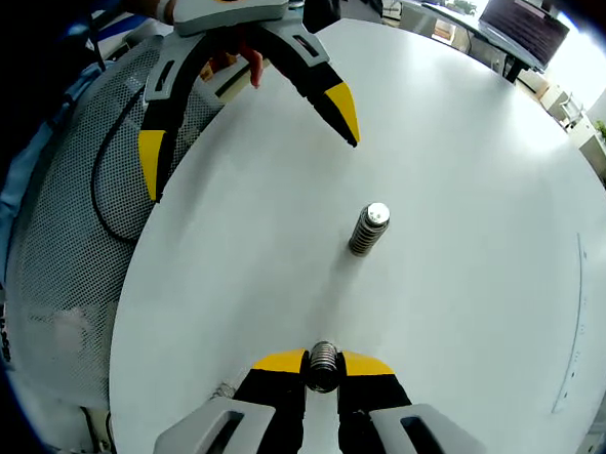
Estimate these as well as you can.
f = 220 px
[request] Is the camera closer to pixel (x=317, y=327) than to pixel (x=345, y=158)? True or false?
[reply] True
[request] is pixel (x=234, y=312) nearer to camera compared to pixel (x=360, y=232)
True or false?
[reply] False
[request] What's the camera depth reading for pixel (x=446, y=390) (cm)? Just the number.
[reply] 10.6
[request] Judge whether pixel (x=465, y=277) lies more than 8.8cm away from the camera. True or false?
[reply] True
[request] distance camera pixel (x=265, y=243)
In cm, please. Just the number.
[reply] 16.3
